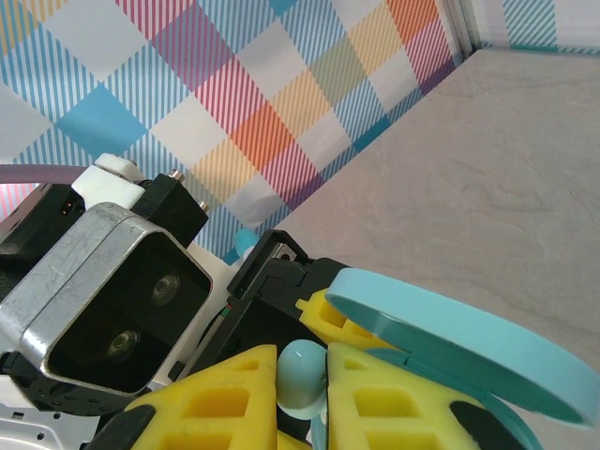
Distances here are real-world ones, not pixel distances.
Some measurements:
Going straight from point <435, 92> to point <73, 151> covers 24 in.
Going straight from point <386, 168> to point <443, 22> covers 13 in.
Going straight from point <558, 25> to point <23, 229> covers 28 in.
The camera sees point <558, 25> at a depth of 22 in.
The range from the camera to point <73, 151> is 21 in.
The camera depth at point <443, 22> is 27 in.
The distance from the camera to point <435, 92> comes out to 26 in.
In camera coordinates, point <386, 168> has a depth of 23 in.
